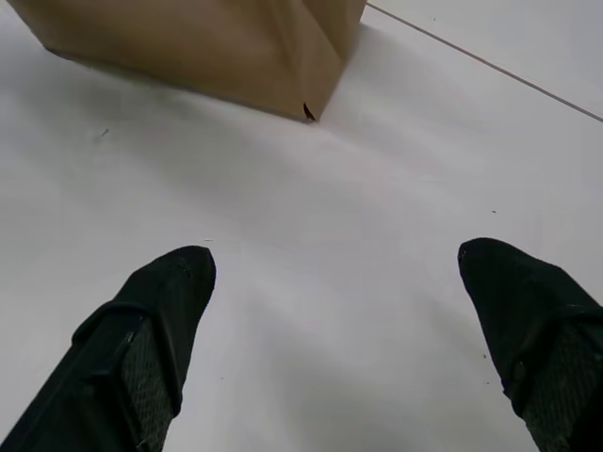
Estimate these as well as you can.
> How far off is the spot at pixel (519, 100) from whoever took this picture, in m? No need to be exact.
about 0.27 m
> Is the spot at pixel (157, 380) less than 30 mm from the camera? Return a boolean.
false
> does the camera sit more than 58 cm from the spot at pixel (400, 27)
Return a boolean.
false
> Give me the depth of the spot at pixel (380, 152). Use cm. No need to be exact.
about 24 cm
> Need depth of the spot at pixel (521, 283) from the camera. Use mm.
about 76 mm
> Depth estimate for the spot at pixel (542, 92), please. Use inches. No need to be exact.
about 11 in
